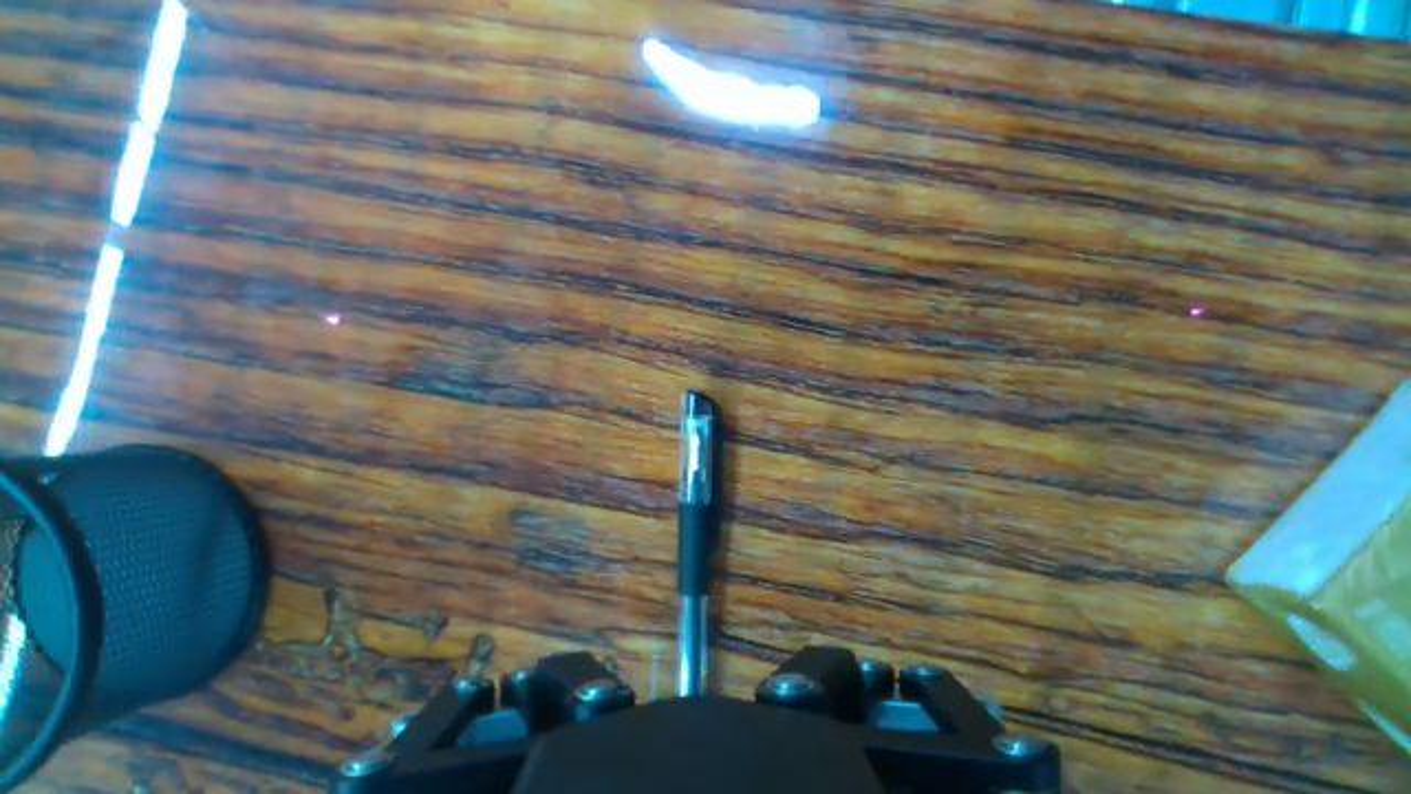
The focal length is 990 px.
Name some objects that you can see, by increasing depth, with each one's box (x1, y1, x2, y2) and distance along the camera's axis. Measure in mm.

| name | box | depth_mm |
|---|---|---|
| black mesh pen holder | [0, 446, 269, 792] | 269 |
| yellow and white package | [1228, 382, 1411, 752] | 272 |
| black pen | [679, 393, 721, 697] | 319 |

